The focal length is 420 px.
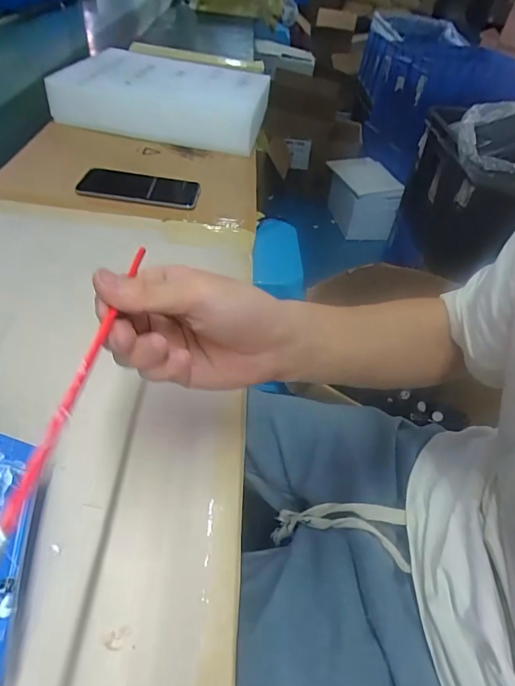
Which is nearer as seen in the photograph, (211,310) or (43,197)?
(211,310)

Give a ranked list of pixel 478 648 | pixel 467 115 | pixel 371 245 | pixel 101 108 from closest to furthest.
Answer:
pixel 478 648 → pixel 101 108 → pixel 467 115 → pixel 371 245

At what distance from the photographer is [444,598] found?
358 mm

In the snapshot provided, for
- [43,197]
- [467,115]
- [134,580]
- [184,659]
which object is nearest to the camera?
[184,659]

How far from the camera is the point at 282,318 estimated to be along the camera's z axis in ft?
0.88

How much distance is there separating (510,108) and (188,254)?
138.8 cm

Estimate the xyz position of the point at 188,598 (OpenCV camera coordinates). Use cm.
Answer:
(-4.1, 15.4, 25.0)

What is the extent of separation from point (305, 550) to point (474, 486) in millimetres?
189

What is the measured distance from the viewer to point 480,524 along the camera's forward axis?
1.237 feet

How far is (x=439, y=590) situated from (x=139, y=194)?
1.840 ft

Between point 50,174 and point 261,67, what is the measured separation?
0.92 meters

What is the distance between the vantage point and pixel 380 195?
1.94 metres

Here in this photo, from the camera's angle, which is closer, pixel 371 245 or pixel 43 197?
pixel 43 197

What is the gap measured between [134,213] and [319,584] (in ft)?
1.57

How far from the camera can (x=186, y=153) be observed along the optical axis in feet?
2.28

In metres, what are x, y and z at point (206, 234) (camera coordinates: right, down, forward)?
(-0.064, -0.135, 0.520)

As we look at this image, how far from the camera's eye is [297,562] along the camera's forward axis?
44.9cm

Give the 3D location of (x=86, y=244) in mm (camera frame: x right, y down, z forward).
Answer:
(-198, -114, 482)

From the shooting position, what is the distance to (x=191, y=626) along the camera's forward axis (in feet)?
0.79

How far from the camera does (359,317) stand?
351 millimetres

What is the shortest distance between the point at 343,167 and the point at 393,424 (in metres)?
1.94

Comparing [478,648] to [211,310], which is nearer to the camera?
[211,310]

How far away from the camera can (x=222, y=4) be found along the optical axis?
1851 mm
